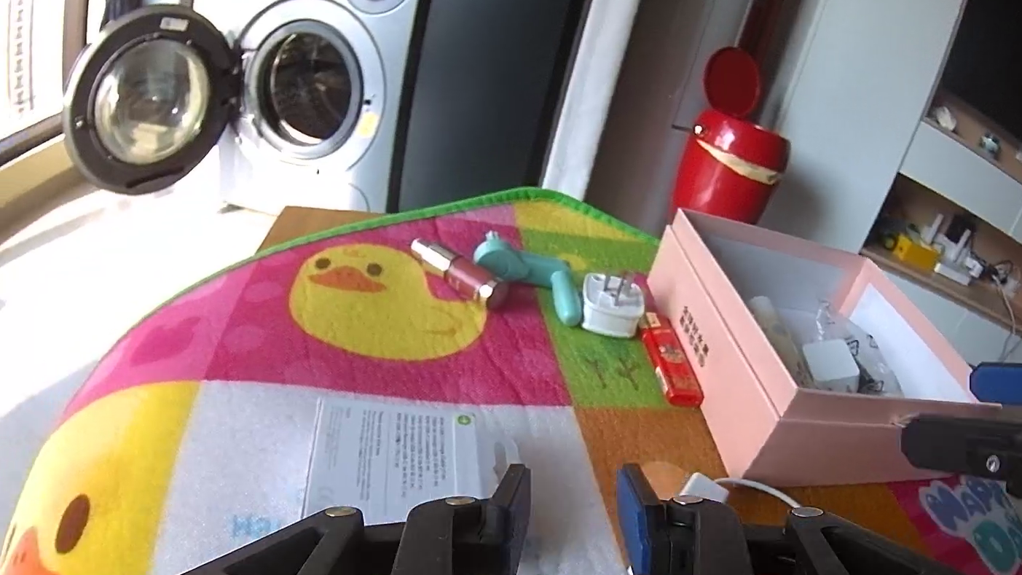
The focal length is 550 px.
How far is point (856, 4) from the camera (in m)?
1.222
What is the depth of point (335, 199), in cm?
131.7
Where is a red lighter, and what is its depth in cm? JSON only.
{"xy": [670, 361], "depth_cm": 33.3}
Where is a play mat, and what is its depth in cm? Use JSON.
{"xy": [242, 337], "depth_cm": 25.8}
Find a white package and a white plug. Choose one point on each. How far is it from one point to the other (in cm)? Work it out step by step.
White package: pixel (395, 447), depth ≈ 20.6 cm
White plug: pixel (612, 308), depth ≈ 34.4 cm
Offset across the image ≈ 11.4 cm
Depth offset = 34.4 - 20.6 = 13.8 cm
Total distance = √(offset across the image² + depth offset²) = √(11.4² + 13.8²) = 17.9 cm
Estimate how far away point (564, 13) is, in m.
1.023
